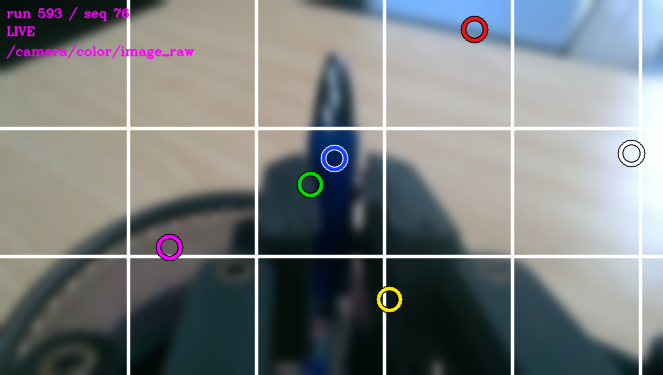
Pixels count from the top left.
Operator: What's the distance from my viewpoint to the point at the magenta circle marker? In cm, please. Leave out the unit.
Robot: 12.6
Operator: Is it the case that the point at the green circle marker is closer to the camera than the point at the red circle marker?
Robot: Yep
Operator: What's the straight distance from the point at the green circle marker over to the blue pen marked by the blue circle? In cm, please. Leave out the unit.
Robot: 1.1
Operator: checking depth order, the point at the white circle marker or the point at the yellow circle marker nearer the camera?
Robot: point at the yellow circle marker
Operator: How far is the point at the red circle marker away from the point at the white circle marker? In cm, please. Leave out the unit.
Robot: 159.0
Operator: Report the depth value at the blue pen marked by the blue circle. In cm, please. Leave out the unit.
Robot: 10.0
